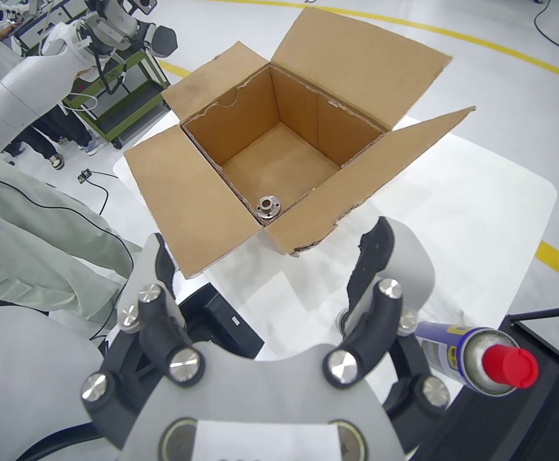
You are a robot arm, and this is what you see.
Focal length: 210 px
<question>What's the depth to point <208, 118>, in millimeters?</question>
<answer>The depth is 433 millimeters.</answer>
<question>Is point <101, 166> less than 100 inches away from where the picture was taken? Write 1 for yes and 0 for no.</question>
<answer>1</answer>
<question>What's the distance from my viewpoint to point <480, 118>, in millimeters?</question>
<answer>It's roughly 1141 millimeters from the lens.</answer>
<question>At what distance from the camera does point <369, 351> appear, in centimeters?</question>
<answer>6 centimeters from the camera.</answer>
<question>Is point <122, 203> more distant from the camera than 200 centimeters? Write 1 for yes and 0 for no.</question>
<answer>0</answer>
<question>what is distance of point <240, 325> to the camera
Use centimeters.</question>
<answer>I'd say 76 centimeters.</answer>
